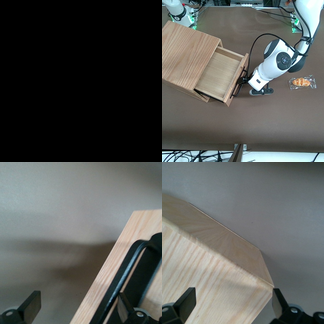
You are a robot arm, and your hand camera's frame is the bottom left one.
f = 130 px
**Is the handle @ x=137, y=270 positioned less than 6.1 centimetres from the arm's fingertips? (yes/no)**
No.

